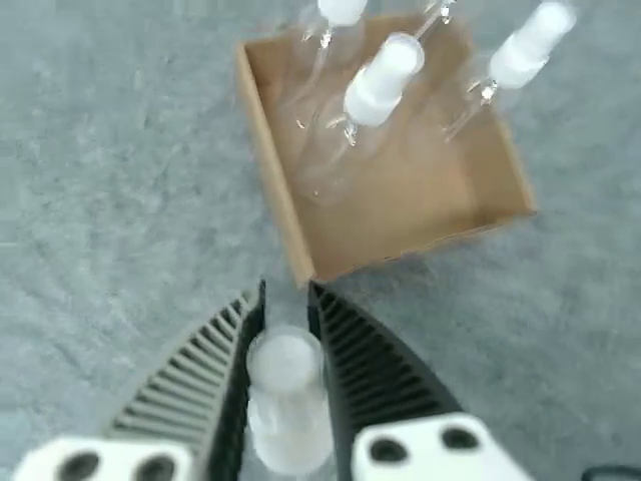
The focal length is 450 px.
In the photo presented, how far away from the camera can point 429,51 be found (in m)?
0.37

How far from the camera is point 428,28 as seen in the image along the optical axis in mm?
350

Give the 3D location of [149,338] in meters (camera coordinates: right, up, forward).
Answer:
(-0.115, -0.063, 0.305)

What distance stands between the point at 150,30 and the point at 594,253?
39.1 centimetres

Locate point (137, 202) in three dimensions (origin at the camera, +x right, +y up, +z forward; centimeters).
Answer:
(-13.0, 3.0, 32.4)

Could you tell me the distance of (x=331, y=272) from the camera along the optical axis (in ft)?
1.10

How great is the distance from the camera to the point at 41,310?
301mm

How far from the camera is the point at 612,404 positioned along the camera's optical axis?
34.4cm

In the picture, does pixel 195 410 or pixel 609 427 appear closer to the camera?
pixel 195 410

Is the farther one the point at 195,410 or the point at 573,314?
the point at 573,314

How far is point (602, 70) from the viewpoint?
0.40 metres

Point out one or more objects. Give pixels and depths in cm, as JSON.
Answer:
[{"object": "cardboard box", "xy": [269, 180], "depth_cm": 31.7}]

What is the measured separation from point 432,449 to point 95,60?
369 millimetres

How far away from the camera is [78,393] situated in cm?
29.4

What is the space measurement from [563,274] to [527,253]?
3.3 cm

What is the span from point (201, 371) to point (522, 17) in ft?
1.42

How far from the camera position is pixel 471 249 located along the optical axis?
0.35 meters
